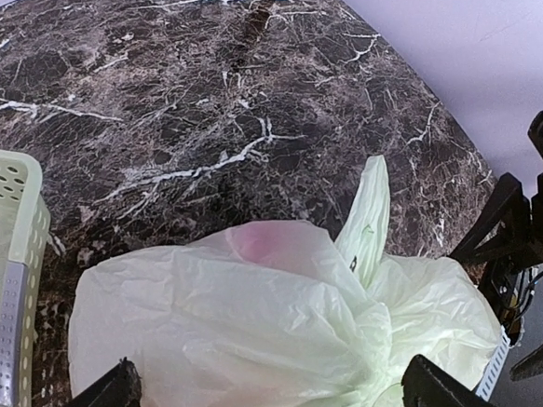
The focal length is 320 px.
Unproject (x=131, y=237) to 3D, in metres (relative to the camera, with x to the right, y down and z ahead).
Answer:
(-0.112, 0.027, 0.240)

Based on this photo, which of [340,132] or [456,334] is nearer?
[456,334]

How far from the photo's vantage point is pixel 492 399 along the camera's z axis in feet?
1.040

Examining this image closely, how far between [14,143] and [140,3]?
0.825 ft

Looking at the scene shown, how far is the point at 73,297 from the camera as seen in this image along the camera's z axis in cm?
20.3

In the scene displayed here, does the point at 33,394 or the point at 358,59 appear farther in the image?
the point at 358,59

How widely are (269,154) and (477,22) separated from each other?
50.0cm

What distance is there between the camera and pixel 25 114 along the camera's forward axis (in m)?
0.236

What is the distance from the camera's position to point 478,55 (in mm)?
482

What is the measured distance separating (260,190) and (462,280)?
0.194 m

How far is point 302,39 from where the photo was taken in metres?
0.430

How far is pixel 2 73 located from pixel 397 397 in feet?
1.483

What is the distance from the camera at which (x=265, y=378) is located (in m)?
0.110

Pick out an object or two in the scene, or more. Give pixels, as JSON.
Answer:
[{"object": "fruit", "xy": [264, 242]}]

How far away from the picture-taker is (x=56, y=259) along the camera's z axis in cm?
20.8

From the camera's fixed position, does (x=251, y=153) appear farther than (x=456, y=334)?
Yes

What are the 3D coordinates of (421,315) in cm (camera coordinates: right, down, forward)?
(8.6, 6.3, 16.2)

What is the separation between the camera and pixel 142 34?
0.323 metres
